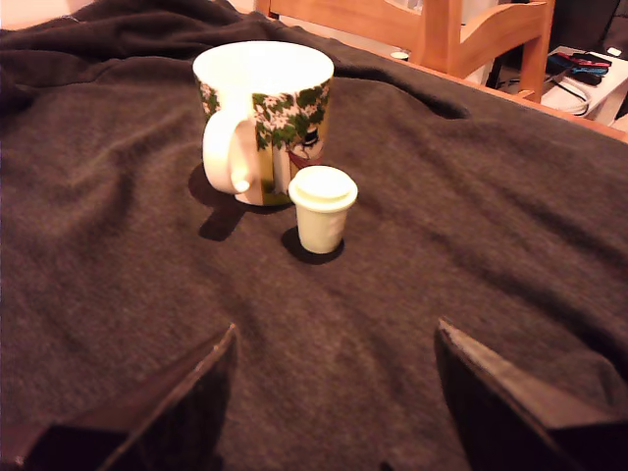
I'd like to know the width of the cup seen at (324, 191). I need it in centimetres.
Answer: 3.1 cm
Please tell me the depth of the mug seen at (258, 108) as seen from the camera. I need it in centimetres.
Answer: 24.5 cm
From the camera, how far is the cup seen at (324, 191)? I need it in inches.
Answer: 9.3 in
